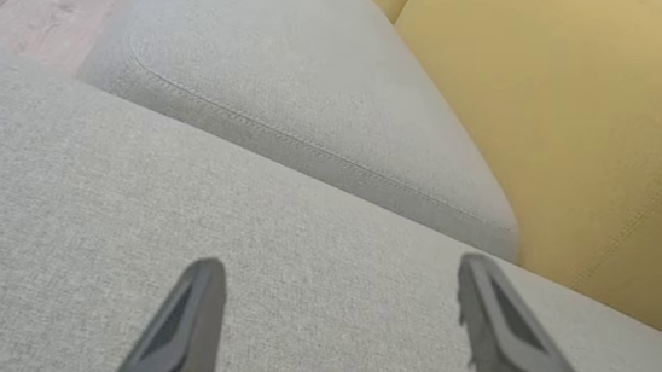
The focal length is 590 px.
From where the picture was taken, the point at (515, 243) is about 0.76 metres away.
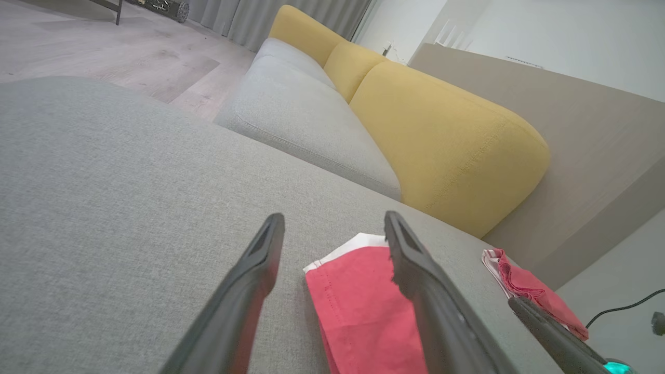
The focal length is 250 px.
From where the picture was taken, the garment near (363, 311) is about 0.20 metres away.
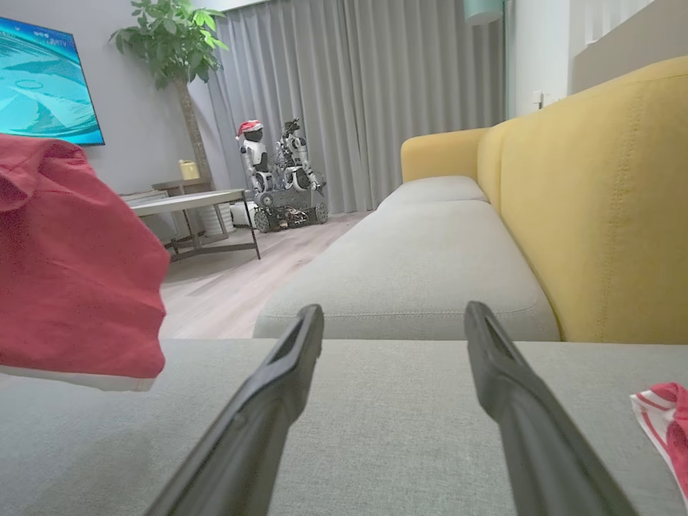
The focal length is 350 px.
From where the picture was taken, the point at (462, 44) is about 3.28 metres away.
